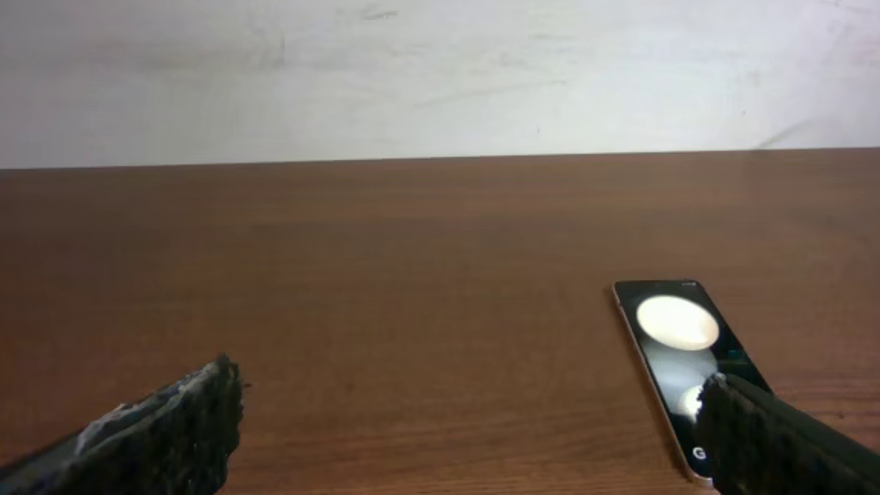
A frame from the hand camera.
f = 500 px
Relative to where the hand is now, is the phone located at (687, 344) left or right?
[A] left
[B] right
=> [B]
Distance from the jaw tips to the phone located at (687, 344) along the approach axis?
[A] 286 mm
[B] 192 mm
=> [B]
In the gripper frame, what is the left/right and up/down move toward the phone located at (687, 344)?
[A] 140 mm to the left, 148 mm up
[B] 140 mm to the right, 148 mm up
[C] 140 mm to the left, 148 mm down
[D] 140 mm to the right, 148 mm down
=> [D]
